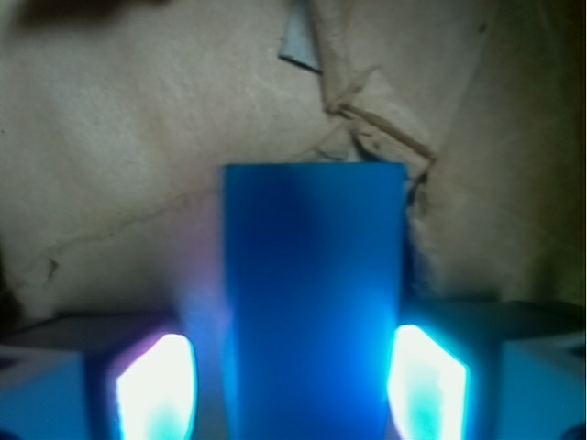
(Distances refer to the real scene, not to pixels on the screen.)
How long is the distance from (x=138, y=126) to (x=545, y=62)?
9.5cm

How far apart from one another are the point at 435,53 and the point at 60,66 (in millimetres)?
82

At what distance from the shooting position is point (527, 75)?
0.064 metres

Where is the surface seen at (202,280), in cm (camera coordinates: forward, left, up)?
(6.8, 1.7, -1.3)

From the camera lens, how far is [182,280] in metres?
0.068

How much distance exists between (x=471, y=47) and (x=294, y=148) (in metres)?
0.046

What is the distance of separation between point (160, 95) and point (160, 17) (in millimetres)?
16

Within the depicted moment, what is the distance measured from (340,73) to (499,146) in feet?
0.132

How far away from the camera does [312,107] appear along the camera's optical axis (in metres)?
0.065

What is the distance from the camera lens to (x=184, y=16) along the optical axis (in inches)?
2.39

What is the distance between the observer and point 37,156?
2.49 inches

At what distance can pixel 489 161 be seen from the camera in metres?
0.067

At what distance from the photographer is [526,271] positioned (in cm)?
7.0

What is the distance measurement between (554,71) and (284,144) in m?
0.067

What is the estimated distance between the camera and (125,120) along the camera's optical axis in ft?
0.210

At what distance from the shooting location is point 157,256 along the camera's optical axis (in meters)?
0.068

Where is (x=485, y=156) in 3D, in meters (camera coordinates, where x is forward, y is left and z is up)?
(0.067, -0.047, 0.016)

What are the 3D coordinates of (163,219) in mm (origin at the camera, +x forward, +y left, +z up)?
(67, 26, 1)
